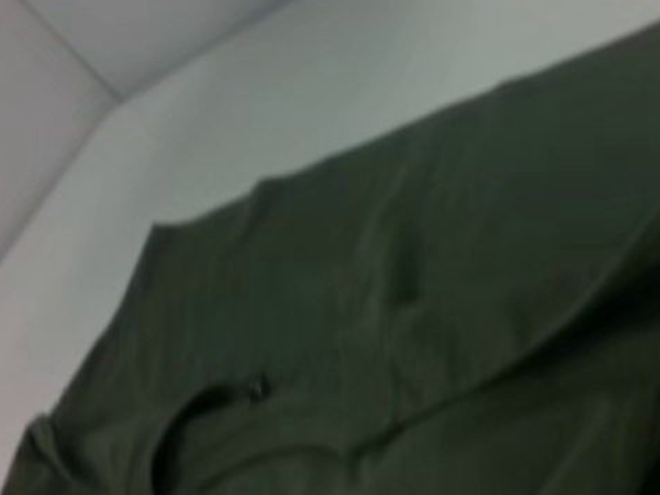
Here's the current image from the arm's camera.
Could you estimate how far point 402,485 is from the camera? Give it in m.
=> It's about 0.350 m away.
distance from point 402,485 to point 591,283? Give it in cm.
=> About 12.0 cm, straight-line.
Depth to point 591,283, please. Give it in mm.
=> Depth: 368 mm.
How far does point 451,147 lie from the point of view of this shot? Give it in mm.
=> The camera is 536 mm from point 451,147.
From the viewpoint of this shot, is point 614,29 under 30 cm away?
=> Nope.
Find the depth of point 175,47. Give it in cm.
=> Approximately 117.6 cm.
